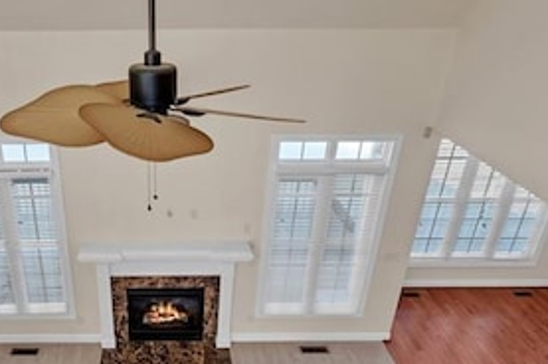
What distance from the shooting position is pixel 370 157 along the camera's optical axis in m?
5.17

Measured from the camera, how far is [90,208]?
4.64m

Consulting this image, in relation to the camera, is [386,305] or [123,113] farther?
[386,305]

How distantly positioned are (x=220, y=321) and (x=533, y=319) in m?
3.89

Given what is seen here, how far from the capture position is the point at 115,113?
4.54 ft

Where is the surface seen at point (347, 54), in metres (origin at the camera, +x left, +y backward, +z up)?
(-0.53, -4.70, 1.03)

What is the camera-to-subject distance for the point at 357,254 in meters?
5.49

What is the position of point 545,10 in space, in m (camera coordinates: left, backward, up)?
(-1.57, -3.74, 0.99)

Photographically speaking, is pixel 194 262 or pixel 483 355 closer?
pixel 194 262

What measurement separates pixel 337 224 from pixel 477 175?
244cm

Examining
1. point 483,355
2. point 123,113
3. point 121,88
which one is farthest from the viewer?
point 483,355

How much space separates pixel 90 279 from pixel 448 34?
3925 mm

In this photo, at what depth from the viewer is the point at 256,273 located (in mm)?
5243

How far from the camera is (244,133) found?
4.75 meters

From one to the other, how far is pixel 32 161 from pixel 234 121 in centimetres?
192

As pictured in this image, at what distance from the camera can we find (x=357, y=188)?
17.1 ft

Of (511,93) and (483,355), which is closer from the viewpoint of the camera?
(511,93)

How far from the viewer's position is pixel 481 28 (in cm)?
440

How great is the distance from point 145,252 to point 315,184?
1.78 metres

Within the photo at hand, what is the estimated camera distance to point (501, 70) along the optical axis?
4.17 m

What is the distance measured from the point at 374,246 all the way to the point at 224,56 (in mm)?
2436

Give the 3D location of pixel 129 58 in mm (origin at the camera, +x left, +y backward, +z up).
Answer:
(1264, -4286, 1031)

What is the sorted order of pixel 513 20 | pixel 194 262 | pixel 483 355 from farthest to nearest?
1. pixel 483 355
2. pixel 194 262
3. pixel 513 20
